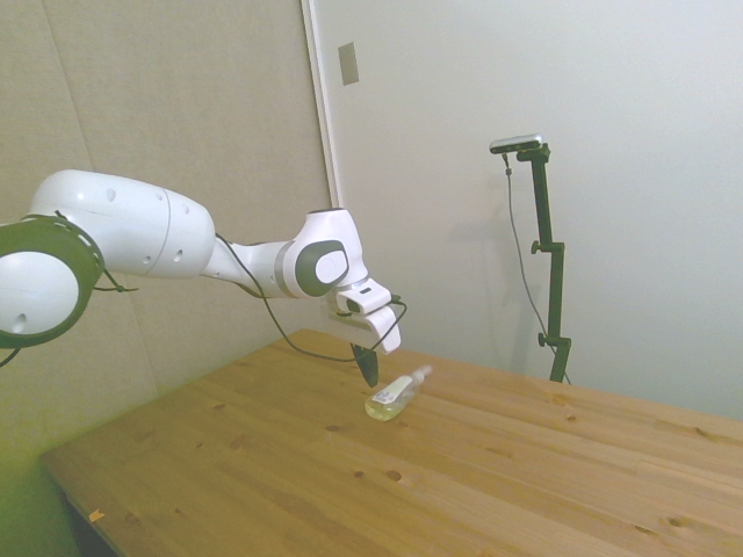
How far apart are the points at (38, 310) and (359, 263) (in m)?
0.49
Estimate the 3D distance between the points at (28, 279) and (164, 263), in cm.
16.2
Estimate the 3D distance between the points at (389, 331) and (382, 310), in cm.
3.7
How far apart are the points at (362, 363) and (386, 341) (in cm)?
12.4
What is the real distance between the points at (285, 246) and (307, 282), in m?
0.08
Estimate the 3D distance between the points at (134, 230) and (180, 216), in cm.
5.4
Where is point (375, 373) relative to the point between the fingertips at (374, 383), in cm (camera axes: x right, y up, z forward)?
0.2, 2.3, -1.5
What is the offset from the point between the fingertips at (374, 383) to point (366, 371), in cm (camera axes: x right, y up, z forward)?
-1.6, 2.6, -1.8
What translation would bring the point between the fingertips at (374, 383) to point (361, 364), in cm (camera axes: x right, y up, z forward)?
-2.4, 3.8, -1.3
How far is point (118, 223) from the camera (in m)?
0.47
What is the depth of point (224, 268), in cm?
70.6
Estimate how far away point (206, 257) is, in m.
0.56
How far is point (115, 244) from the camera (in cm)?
47.5
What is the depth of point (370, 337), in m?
0.79
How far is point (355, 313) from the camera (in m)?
0.78
